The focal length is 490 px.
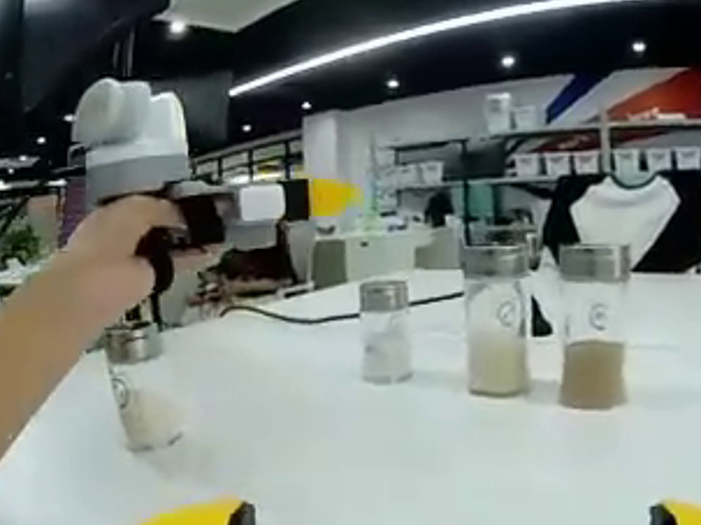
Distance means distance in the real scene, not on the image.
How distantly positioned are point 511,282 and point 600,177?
3.382 feet

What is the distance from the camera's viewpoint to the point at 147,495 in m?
0.263

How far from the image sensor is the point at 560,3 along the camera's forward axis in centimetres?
323.5

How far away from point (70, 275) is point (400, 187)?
554.3cm

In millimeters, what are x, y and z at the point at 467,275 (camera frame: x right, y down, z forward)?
(94, 10, 387)

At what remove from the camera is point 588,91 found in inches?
188.17

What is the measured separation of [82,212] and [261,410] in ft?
2.342

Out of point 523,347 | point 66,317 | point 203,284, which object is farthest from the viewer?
point 203,284

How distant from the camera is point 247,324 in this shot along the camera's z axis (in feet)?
2.513

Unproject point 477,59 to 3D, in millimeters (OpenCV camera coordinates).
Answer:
(1383, -2399, 5260)

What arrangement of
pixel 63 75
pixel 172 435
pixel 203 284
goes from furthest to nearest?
pixel 203 284 → pixel 63 75 → pixel 172 435

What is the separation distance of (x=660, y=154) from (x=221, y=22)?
4.218 metres

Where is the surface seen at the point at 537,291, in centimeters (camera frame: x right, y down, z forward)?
(34.4, 5.3, 86.0)

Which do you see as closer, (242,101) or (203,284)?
(203,284)

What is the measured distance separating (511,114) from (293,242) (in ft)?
11.967

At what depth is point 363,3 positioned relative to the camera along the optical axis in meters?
3.917

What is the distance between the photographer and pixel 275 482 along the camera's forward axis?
27.9cm

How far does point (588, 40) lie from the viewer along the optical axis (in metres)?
4.487

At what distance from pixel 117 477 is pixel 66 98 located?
5651 mm

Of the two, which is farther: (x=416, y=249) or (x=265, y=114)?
(x=265, y=114)

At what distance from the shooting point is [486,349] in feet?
1.241

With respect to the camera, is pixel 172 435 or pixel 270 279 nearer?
pixel 172 435

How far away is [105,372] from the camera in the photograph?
1.775 feet
